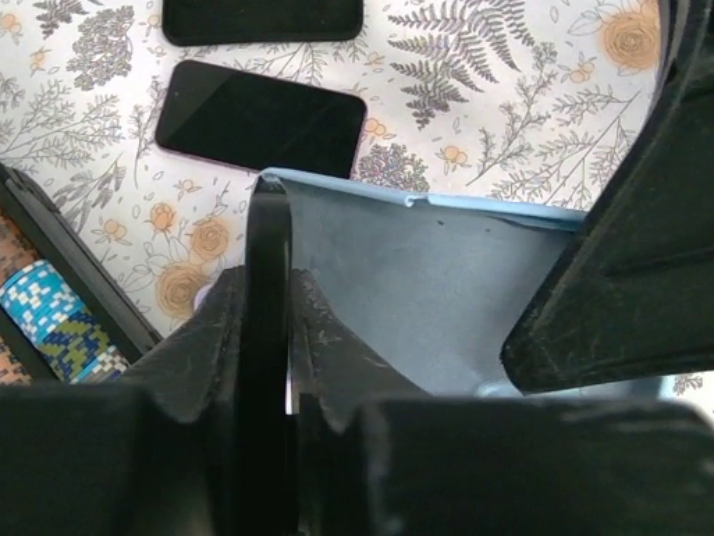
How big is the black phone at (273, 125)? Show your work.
Actual size ≈ 14.6 cm
Opposite edges: (163, 101), (357, 144)
Size in pixels = √((357 − 163)² + (144 − 101)²) = 199 px
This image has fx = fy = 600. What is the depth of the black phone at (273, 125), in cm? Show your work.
Depth = focal length × actual size ÷ size in pixels = 600 × 14.6 ÷ 199 = 44.0 cm
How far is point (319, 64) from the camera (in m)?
0.444
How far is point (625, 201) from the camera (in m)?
0.134
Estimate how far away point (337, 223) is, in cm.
16.1
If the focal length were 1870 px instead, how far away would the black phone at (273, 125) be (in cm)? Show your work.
Depth = focal length × actual size ÷ size in pixels = 1870 × 14.6 ÷ 199 = 137.2 cm
